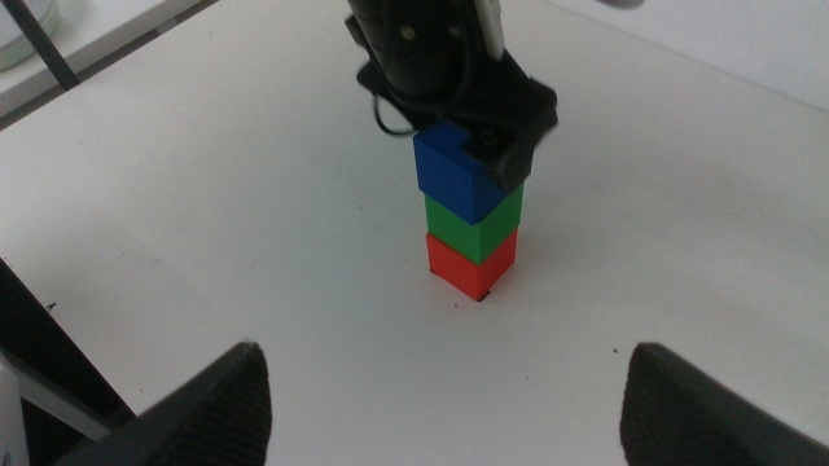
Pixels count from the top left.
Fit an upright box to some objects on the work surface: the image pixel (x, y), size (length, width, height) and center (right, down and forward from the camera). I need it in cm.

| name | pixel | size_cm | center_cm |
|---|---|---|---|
| red cube | [476, 281] | [6.9, 3.7, 4.8] | [4.7, 2.9, 45.7] |

